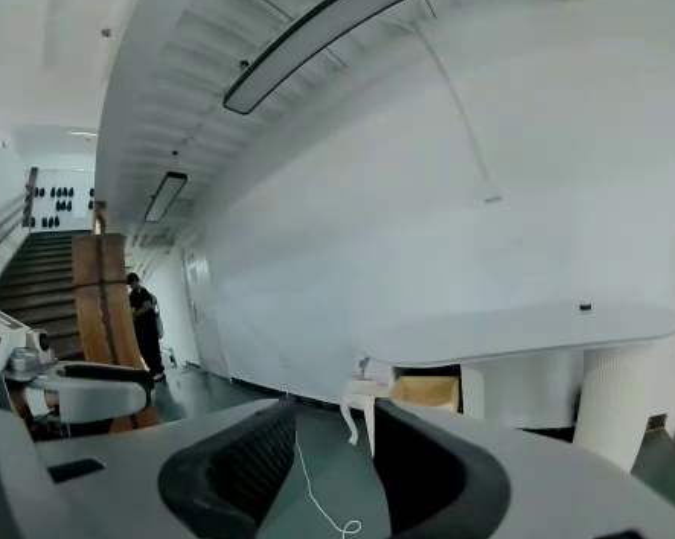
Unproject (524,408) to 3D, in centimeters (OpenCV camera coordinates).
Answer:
(99.9, 71.5, 89.6)

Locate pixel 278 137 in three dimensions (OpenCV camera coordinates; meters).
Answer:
(-0.520, -1.186, 1.877)

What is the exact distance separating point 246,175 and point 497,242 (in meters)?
2.223

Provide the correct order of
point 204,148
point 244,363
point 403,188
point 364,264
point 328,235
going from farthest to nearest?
point 244,363 → point 204,148 → point 328,235 → point 364,264 → point 403,188

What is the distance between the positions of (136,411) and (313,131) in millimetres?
1916

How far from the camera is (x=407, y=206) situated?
4.148 ft

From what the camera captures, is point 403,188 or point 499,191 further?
point 403,188

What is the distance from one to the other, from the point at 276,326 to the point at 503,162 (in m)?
2.000

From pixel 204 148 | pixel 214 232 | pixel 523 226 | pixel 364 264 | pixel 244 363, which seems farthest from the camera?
pixel 214 232

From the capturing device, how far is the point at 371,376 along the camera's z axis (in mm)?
1234

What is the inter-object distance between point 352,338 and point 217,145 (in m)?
2.263

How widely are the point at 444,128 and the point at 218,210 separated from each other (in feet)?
8.032

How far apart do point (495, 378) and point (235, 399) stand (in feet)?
7.835

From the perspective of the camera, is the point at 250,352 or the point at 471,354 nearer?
the point at 471,354

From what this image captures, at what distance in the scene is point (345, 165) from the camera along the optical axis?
1486 mm

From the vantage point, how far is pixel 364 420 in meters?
1.445

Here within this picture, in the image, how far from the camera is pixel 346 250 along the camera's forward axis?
1512 mm

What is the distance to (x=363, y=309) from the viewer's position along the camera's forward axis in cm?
145.4

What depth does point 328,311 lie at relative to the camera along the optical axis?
63.89 inches

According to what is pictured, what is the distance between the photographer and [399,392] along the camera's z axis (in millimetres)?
774

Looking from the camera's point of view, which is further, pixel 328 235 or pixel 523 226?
pixel 328 235

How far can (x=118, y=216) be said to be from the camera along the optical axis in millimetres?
2423

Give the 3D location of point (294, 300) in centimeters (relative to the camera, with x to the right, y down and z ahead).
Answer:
(-34.3, 25.1, 181.1)
